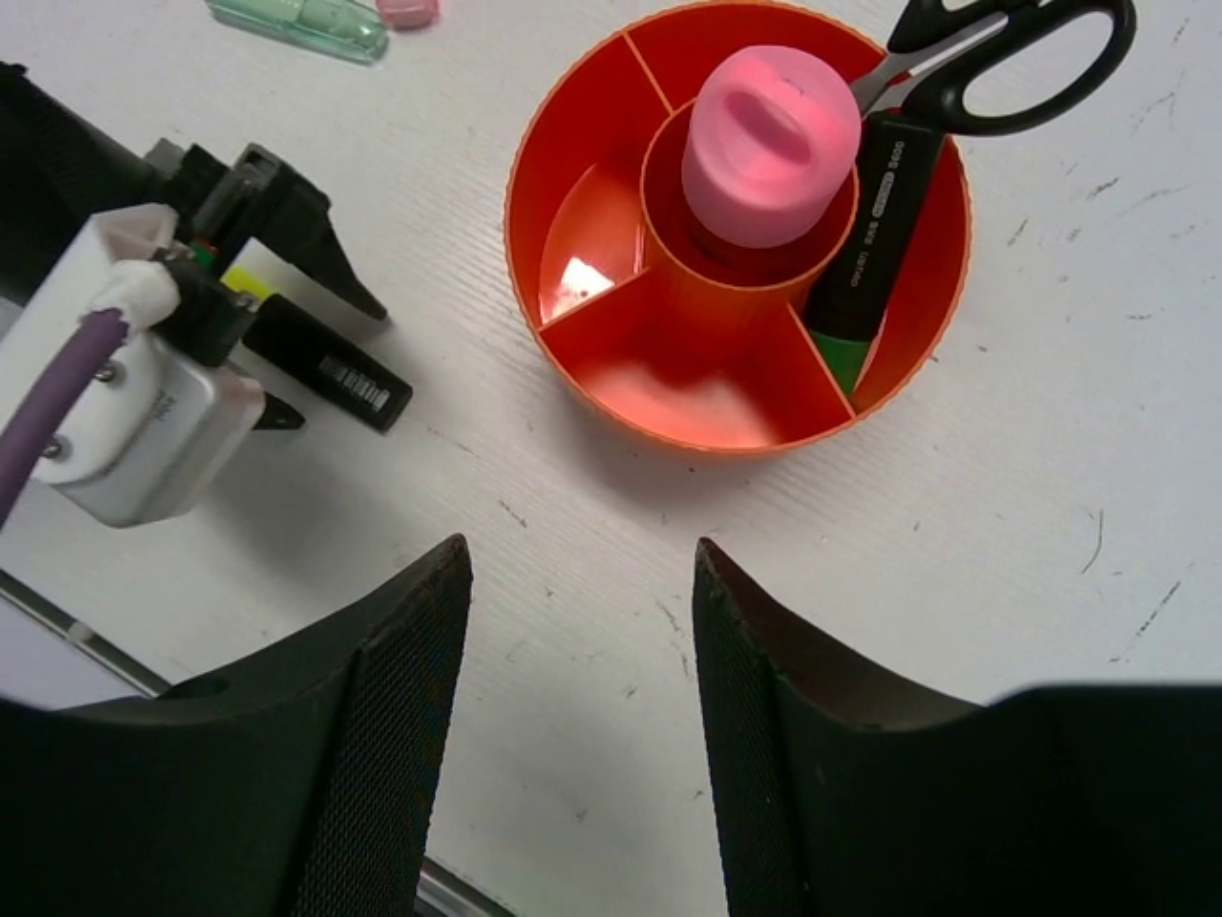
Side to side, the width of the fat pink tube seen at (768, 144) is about 4.1 cm.
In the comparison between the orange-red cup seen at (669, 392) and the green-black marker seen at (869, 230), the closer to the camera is the green-black marker.
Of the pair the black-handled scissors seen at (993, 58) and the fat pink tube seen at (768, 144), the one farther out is the black-handled scissors.
